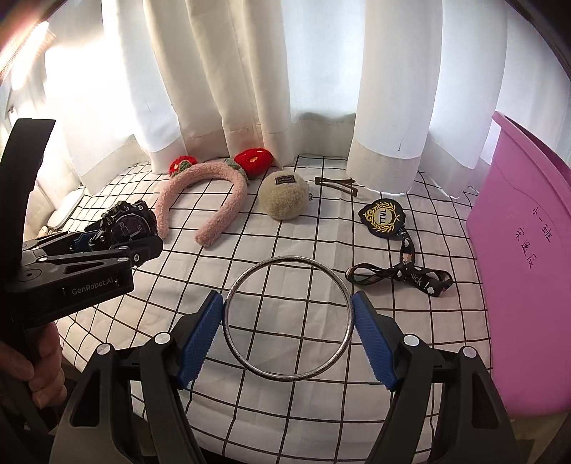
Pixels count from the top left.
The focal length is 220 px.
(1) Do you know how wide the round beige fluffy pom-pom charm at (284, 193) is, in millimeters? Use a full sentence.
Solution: To fit around the round beige fluffy pom-pom charm at (284, 193), the fingers should spread 64 millimeters.
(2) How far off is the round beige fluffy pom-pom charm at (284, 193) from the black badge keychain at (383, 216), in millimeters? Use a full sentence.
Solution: distance from the black badge keychain at (383, 216) to the round beige fluffy pom-pom charm at (284, 193) is roughly 130 millimeters
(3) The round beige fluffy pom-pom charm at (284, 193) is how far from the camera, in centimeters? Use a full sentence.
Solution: The round beige fluffy pom-pom charm at (284, 193) sits 26.0 centimeters from the camera.
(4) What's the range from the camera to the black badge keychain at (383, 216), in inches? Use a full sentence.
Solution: The black badge keychain at (383, 216) has a depth from the camera of 10.3 inches.
